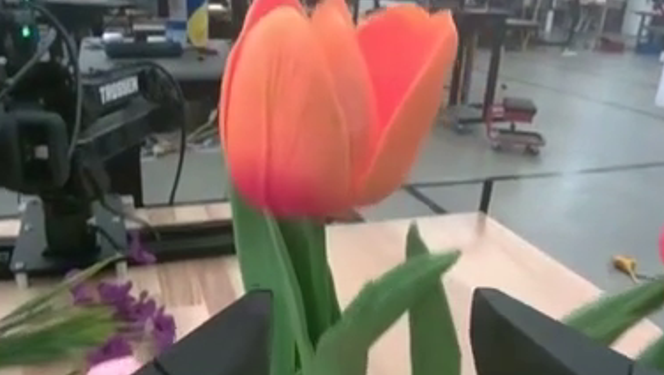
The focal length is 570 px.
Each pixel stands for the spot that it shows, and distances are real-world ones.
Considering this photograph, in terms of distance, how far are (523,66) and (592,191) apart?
1852 millimetres

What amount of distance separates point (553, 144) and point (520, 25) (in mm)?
1327

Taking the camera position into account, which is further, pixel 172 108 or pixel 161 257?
pixel 172 108

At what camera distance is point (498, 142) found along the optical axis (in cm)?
433.4

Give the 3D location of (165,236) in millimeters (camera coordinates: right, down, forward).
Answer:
(-214, 62, 725)

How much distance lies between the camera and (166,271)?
671 millimetres

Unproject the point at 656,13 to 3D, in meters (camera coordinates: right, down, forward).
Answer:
(2.735, -1.467, 4.938)

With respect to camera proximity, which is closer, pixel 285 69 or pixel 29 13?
pixel 285 69

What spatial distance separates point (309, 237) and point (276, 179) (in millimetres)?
23

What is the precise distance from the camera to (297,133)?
0.136 meters

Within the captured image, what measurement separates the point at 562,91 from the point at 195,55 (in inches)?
179.39

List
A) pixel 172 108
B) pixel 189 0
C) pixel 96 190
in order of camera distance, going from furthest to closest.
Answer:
pixel 189 0
pixel 172 108
pixel 96 190

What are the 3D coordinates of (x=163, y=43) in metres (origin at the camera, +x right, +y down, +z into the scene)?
(-0.390, -0.330, 1.320)

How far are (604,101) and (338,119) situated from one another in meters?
5.644

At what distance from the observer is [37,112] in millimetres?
472

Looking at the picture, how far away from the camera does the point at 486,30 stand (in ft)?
15.174

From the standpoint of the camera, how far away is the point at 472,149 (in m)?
4.165

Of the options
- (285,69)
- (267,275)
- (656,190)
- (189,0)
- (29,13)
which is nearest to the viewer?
(285,69)

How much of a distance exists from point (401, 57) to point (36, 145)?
0.414 m

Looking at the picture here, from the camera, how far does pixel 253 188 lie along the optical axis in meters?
0.145

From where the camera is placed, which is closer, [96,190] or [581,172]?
[96,190]

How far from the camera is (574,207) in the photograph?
3.233m

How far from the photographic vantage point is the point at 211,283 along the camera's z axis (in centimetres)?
65.1
